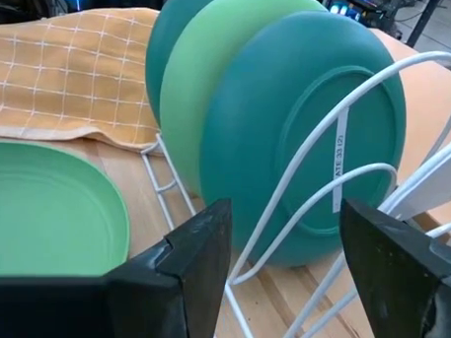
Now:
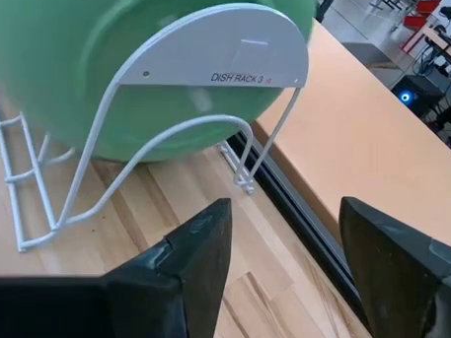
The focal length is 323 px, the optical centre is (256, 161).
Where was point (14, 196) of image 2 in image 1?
hidden
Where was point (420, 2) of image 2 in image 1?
out of view
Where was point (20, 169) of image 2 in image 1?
hidden
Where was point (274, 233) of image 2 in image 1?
hidden
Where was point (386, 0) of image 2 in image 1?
out of view
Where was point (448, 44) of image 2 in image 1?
out of view
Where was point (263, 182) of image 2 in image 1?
hidden
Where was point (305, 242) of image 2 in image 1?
out of view
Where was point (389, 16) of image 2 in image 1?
out of view
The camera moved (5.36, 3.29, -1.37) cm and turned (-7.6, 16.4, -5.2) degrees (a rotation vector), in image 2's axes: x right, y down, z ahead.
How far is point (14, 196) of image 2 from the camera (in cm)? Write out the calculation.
Same point in image 1: hidden, so can't triangulate
Estimated depth: about 29.1 cm
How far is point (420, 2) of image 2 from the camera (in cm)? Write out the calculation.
Same point in image 1: out of view, so can't triangulate
Estimated depth: about 489.5 cm
